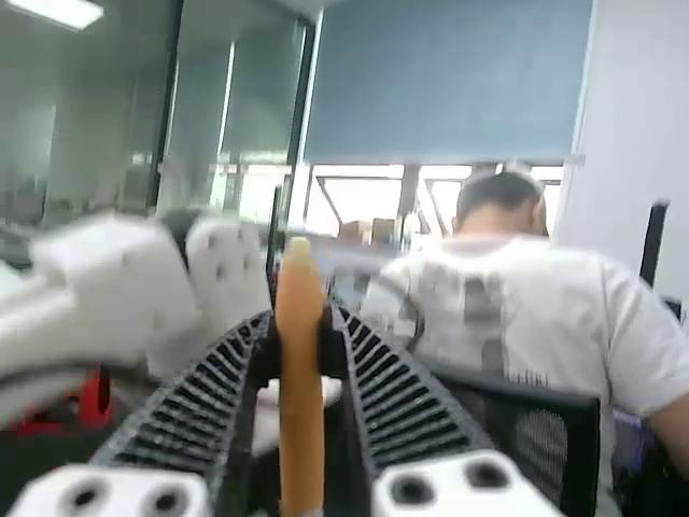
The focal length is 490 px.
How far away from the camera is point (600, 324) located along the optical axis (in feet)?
2.29

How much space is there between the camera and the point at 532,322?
733mm

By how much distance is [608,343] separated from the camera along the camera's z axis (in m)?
0.69

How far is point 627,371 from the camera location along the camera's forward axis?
0.68 m

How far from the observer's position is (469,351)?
782 mm

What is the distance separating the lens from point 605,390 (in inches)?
27.67

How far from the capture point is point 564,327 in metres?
0.71

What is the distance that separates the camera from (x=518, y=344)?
74.0cm

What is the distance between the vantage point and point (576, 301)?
0.71 meters
